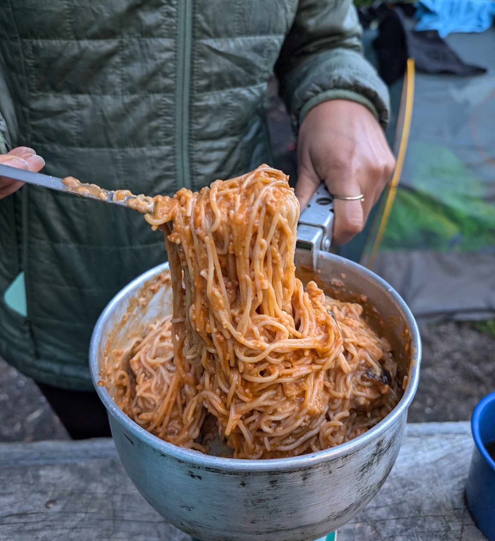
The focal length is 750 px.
* **length estimate for the pot rim at 259,464:** 170 mm
